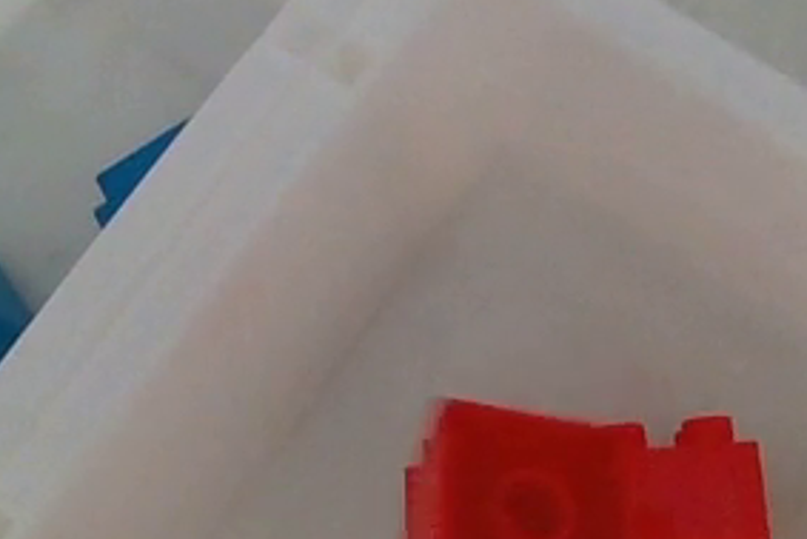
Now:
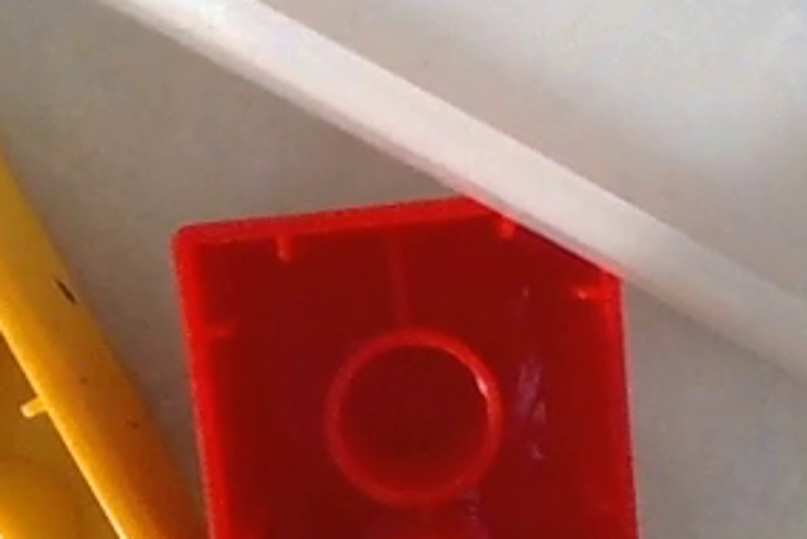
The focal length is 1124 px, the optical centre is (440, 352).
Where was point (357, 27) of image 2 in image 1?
out of view
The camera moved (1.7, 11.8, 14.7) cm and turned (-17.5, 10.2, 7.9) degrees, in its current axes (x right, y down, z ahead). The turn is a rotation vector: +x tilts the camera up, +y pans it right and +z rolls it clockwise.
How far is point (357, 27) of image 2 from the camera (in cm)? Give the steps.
In image 1: out of view, so can't triangulate
Depth by eye: about 6.7 cm
